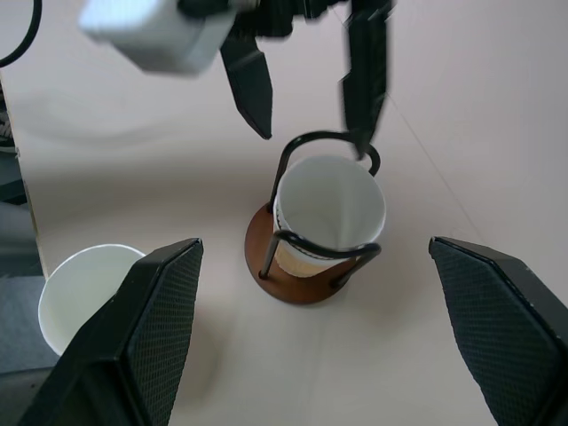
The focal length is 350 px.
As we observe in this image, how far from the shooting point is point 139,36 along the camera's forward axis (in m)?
0.102

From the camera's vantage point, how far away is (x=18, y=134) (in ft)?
1.121

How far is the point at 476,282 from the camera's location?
80 mm

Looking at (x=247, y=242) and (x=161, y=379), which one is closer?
(x=161, y=379)

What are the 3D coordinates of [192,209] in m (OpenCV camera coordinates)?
(-0.083, -0.004, 0.337)

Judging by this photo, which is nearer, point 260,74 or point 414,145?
point 260,74

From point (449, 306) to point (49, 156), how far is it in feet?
1.220

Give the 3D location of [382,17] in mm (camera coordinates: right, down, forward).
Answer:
(44, -83, 146)

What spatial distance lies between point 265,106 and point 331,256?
10.3 cm

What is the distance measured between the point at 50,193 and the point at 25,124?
3.29 inches

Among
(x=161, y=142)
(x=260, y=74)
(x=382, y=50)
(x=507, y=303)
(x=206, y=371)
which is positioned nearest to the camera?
(x=507, y=303)

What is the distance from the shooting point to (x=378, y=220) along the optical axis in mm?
251

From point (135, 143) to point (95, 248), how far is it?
16.4 centimetres

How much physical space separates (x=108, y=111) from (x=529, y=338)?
1.300 feet

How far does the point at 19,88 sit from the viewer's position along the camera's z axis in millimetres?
360

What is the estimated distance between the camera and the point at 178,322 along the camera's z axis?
0.266 feet

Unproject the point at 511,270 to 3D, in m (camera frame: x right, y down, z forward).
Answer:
(0.049, 0.012, 0.073)

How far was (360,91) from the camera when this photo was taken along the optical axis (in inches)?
6.39

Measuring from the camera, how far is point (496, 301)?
2.84 inches

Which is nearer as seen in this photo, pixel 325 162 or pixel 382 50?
pixel 382 50

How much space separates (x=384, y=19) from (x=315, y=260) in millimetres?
143

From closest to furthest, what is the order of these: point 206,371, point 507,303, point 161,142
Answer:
1. point 507,303
2. point 206,371
3. point 161,142

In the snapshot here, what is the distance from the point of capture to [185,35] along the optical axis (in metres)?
0.105
